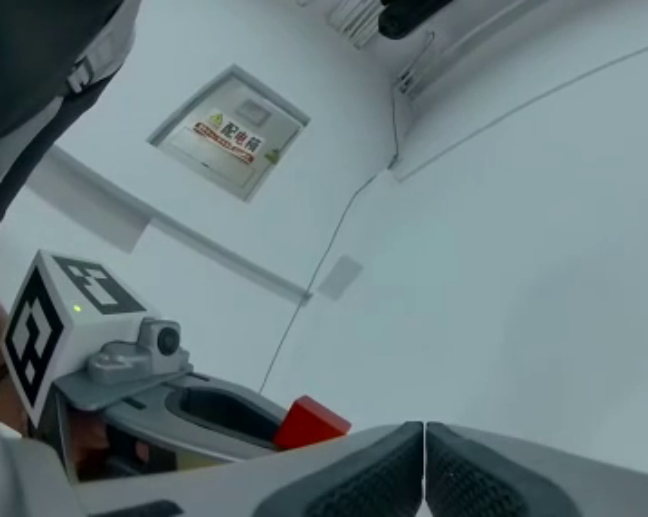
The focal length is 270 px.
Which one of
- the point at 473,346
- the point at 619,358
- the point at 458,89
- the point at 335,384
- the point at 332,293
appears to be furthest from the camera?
the point at 458,89

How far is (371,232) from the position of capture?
1.154 metres

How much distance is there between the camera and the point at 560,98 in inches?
21.56

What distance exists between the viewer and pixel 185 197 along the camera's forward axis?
3.349ft

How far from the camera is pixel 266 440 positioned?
6.33 inches

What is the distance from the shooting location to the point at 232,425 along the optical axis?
17.0cm

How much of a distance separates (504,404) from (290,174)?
113.5 cm

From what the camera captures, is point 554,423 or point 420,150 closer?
point 554,423

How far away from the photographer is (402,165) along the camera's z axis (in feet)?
4.282

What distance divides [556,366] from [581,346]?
0.050 m

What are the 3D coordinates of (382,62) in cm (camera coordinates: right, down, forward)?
(29.4, -130.5, 162.4)

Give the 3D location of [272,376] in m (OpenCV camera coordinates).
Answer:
(-0.207, 0.427, 1.000)

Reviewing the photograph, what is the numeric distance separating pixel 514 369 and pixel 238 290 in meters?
0.932

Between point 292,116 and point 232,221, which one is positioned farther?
point 292,116

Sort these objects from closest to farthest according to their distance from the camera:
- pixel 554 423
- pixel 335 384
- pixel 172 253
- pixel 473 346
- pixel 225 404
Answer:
1. pixel 225 404
2. pixel 554 423
3. pixel 473 346
4. pixel 335 384
5. pixel 172 253

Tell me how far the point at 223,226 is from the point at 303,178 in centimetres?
39.5

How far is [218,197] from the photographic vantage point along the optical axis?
1.066m

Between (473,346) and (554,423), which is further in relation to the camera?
(473,346)

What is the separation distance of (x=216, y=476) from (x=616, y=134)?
75.6 cm

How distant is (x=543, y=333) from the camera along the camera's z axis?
328 millimetres

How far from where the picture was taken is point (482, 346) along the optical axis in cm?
42.8

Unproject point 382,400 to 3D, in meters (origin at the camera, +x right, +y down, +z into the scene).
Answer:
(0.125, 0.343, 0.603)

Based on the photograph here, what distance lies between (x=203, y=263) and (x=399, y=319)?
28.36 inches
